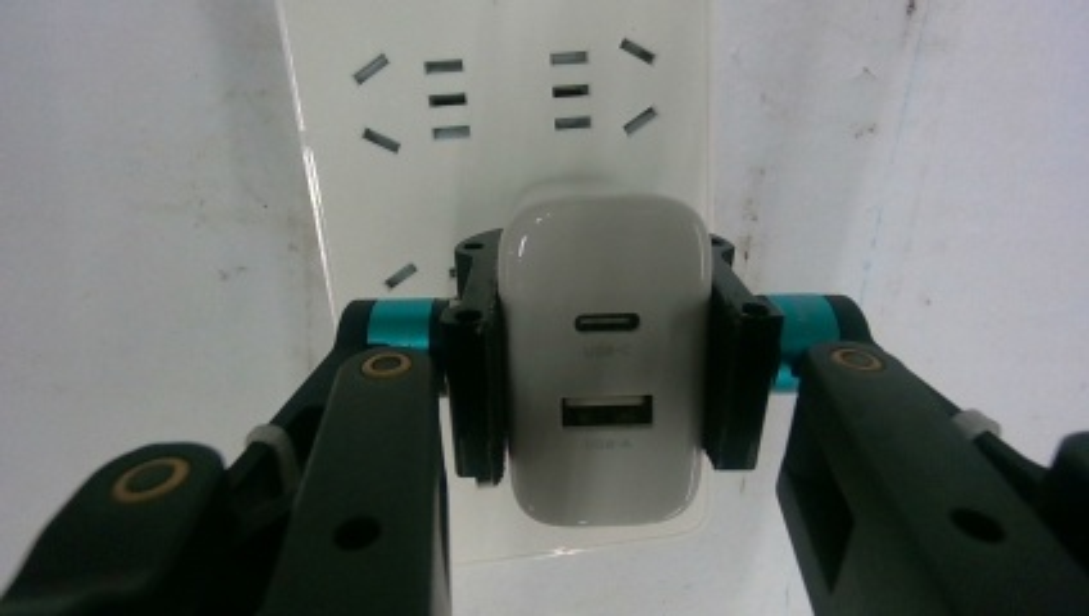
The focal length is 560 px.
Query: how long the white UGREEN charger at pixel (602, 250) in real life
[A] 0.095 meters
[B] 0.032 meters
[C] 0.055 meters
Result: C
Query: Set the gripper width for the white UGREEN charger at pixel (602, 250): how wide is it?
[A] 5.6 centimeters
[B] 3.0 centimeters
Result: B
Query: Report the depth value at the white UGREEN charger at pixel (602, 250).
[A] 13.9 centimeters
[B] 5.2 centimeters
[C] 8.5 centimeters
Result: C
